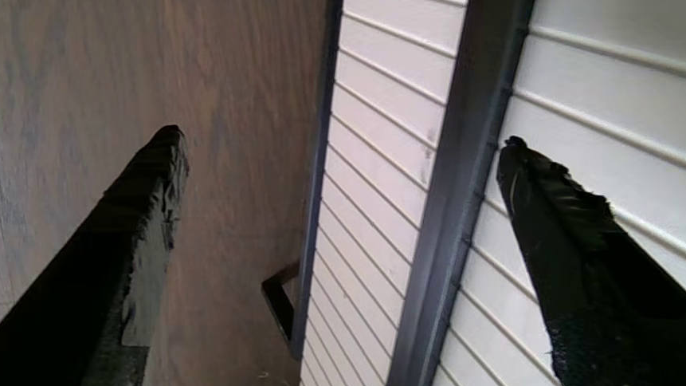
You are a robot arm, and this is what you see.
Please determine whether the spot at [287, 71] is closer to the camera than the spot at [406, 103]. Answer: No
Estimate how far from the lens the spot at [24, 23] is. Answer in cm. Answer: 33.8
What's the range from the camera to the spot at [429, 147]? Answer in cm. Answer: 23.8
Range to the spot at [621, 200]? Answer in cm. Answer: 15.4
